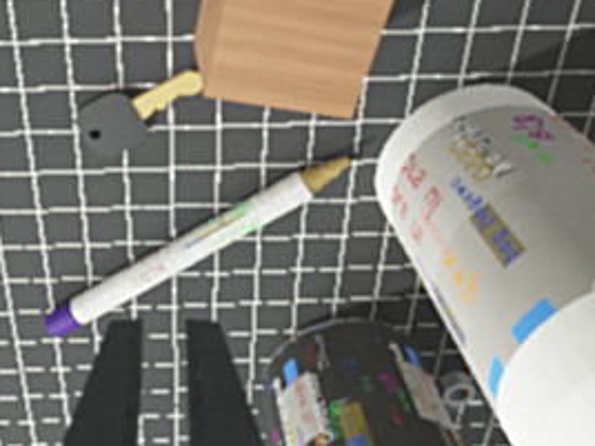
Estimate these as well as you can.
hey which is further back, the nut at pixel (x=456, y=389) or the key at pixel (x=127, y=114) The nut is the more distant one.
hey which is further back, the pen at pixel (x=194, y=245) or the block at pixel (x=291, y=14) The pen is the more distant one.
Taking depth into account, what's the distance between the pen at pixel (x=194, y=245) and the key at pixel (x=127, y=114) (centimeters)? Somewhere around 5.4 cm.
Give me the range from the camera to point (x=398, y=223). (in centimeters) The camera is 22.4 cm from point (x=398, y=223).
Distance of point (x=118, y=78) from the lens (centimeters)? The depth is 19.7 cm.
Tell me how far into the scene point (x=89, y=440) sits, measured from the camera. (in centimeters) Depth: 7.8 cm.
